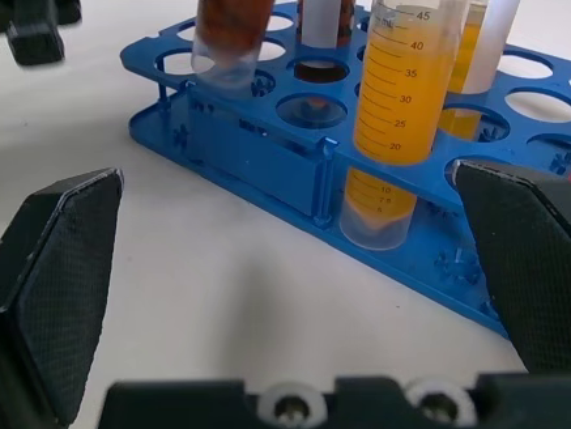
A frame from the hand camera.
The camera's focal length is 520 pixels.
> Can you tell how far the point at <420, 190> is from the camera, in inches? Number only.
6.6
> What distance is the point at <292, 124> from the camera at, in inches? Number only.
7.6
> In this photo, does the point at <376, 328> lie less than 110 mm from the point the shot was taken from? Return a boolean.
False
